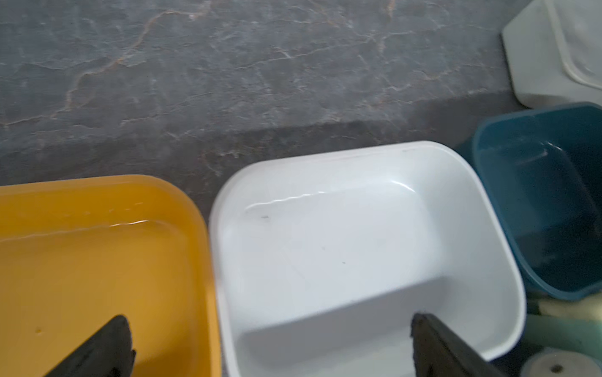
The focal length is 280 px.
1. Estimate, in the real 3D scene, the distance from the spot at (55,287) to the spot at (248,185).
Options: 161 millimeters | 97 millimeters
161 millimeters
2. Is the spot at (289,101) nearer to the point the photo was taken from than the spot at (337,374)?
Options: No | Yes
No
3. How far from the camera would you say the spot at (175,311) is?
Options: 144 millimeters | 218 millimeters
218 millimeters
